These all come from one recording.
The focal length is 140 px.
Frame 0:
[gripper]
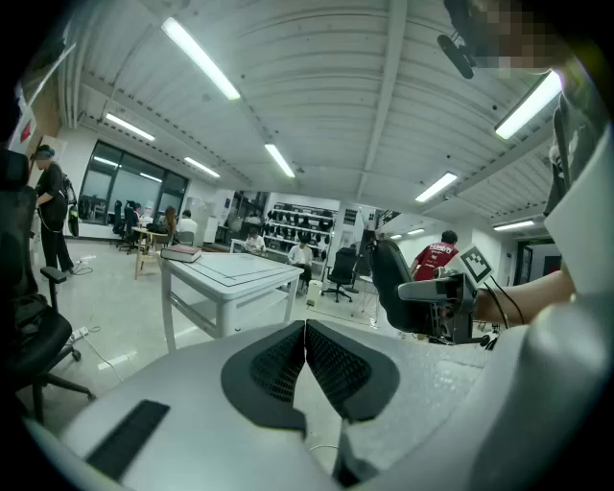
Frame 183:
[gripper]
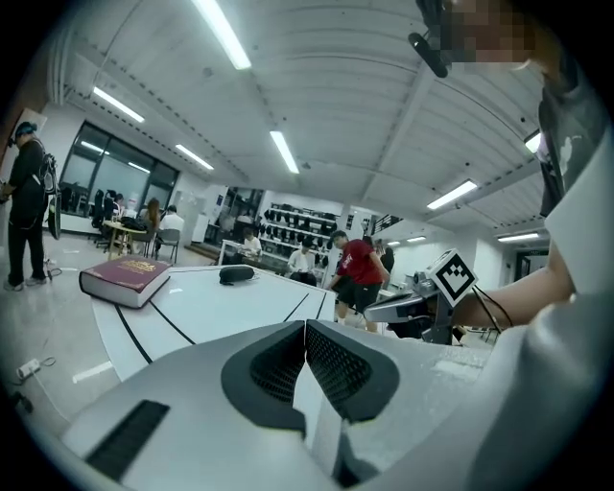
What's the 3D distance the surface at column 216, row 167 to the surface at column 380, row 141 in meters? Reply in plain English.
The Euclidean distance from the surface at column 216, row 167 to the surface at column 380, row 141 measures 4.48 metres.
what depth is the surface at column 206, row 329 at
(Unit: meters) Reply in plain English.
The distance from the camera to the surface at column 206, row 329 is 0.23 metres.
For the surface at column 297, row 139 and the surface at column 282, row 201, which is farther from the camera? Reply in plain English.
Of the surface at column 297, row 139 and the surface at column 282, row 201, the one farther from the camera is the surface at column 282, row 201.
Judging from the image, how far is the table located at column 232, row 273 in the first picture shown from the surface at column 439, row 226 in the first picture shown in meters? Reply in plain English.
The estimated distance from the surface at column 439, row 226 in the first picture shown to the table located at column 232, row 273 in the first picture shown is 6.19 metres.
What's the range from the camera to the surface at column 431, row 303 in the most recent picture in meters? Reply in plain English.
The camera sees the surface at column 431, row 303 in the most recent picture at a depth of 0.16 metres.
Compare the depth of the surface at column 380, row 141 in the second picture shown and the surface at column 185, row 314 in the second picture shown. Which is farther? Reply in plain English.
Out of the surface at column 380, row 141 in the second picture shown and the surface at column 185, row 314 in the second picture shown, the one further from the camera is the surface at column 380, row 141 in the second picture shown.
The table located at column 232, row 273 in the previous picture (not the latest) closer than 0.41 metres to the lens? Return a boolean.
False
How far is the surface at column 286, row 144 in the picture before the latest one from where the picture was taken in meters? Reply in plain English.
Looking through the camera, the surface at column 286, row 144 in the picture before the latest one is about 2.55 metres away.
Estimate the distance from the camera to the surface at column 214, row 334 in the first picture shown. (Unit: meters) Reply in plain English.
The depth at the surface at column 214, row 334 in the first picture shown is 0.47 metres.
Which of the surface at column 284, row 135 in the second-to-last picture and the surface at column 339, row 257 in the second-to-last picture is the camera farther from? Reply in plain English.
Depth comparison of the surface at column 284, row 135 in the second-to-last picture and the surface at column 339, row 257 in the second-to-last picture: the farther is the surface at column 339, row 257 in the second-to-last picture.
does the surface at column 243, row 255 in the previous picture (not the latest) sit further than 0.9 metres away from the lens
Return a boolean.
True
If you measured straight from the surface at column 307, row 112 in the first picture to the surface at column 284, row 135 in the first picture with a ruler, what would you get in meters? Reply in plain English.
The actual distance between the surface at column 307, row 112 in the first picture and the surface at column 284, row 135 in the first picture is close to 0.76 metres.
